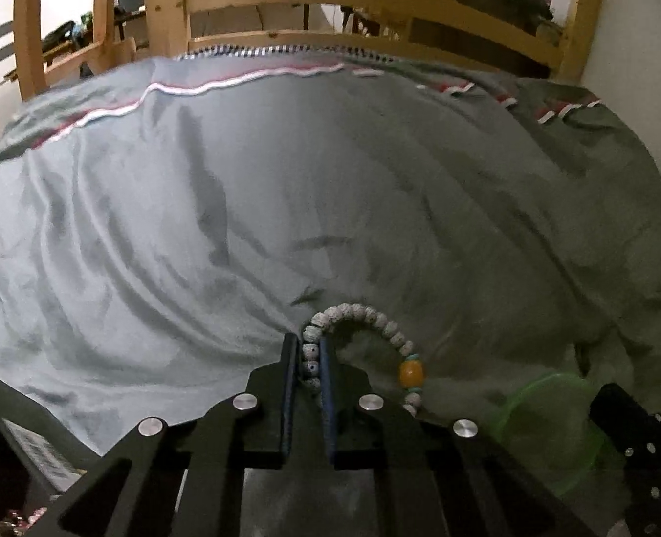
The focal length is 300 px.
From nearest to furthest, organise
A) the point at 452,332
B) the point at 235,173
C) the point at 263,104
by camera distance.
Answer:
the point at 452,332
the point at 235,173
the point at 263,104

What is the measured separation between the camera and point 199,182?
7.31 inches

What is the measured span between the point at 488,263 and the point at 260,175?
17.0cm

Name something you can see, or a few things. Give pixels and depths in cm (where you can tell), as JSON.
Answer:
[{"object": "wooden bed rail", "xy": [362, 3]}, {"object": "grey duvet", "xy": [264, 204], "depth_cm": 18.6}, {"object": "white label", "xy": [41, 457]}]

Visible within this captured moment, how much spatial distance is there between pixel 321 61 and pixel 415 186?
0.803 ft

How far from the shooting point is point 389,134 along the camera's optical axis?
24.7 cm

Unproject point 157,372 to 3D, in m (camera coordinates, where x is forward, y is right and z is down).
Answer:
(0.115, -0.078, 0.047)

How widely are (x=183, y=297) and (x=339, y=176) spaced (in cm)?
13.5

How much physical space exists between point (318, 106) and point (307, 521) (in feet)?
1.025

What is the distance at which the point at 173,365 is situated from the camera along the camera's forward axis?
117mm

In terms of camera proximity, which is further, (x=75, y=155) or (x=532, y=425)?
(x=75, y=155)

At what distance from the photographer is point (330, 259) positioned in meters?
0.170

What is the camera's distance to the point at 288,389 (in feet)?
0.279

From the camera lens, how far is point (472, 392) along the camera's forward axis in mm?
143

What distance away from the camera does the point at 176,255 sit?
0.146 metres

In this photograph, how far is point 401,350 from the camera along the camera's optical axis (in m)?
0.146

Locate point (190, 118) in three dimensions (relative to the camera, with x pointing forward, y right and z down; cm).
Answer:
(24.3, -13.2, -14.6)

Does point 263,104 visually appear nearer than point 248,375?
No
